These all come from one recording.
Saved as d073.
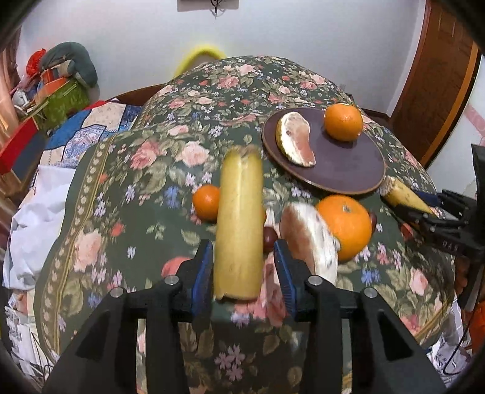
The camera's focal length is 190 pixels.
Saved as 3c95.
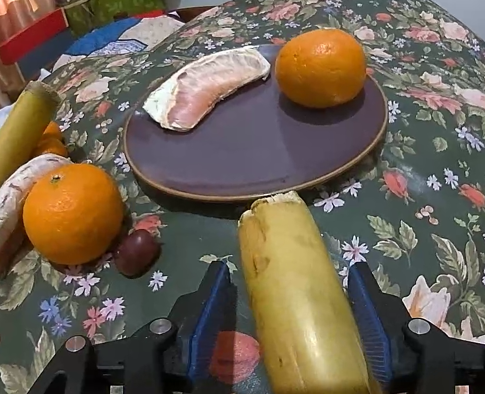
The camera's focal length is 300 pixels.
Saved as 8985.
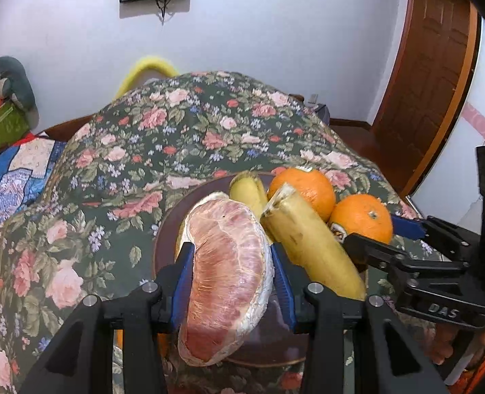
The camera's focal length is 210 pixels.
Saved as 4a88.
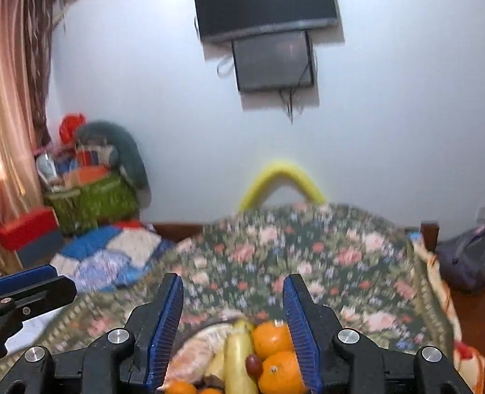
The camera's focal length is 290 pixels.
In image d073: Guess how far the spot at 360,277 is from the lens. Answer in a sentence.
The estimated depth of the spot at 360,277 from the camera is 140 mm.

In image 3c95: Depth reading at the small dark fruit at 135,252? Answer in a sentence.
The estimated depth of the small dark fruit at 135,252 from the camera is 140 mm.

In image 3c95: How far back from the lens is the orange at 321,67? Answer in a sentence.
From the lens, the orange at 321,67 is about 173 mm away.

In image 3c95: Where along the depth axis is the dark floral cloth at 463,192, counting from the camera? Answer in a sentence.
Relative to the camera, the dark floral cloth at 463,192 sits at a depth of 155 mm.

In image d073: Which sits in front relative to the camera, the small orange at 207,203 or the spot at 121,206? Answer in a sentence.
For the small orange at 207,203 versus the spot at 121,206, closer to the camera is the small orange at 207,203.

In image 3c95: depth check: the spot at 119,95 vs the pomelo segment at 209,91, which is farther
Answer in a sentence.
Measured from the camera, the farther of the spot at 119,95 and the pomelo segment at 209,91 is the spot at 119,95.

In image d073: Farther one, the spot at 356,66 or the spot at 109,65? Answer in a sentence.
Of the pair the spot at 356,66 and the spot at 109,65, the one farther out is the spot at 356,66.

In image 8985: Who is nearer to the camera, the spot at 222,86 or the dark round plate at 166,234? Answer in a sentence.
In the depth comparison of the spot at 222,86 and the dark round plate at 166,234, the closer one is the dark round plate at 166,234.

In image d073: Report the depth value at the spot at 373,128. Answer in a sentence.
Looking through the camera, the spot at 373,128 is about 326 mm away.

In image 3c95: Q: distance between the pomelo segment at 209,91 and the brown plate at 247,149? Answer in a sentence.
Taking depth into account, the pomelo segment at 209,91 and the brown plate at 247,149 are 70 mm apart.

